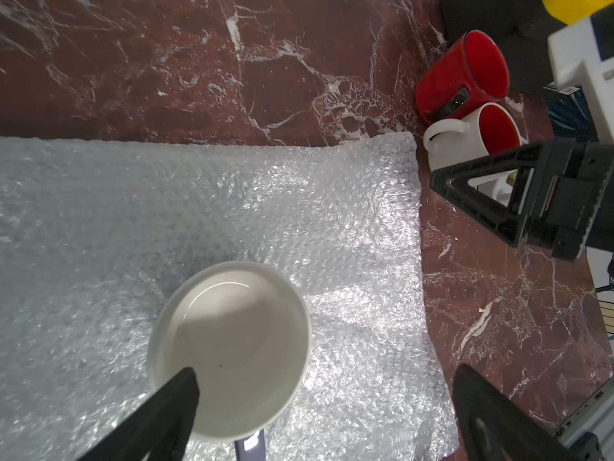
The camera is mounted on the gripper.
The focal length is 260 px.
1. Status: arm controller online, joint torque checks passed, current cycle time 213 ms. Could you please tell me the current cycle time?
213 ms.
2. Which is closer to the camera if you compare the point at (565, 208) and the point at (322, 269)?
It looks like the point at (565, 208) is nearer.
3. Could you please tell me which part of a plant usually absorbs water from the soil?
The roots.
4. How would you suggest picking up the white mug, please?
Gently, by its handle.
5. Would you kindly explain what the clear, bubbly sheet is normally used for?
It is normally used to cushion fragile items during packing or shipping.
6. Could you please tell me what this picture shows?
It shows a pale bowl on a sheet of bubble wrap over a reddish-brown marbled surface, with two mugs near a black gripper.
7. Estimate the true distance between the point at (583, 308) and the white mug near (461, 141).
Just about 440 mm.
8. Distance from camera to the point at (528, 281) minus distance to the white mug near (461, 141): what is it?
Depth difference is 102 mm.
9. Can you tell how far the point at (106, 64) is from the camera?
Around 232 mm.
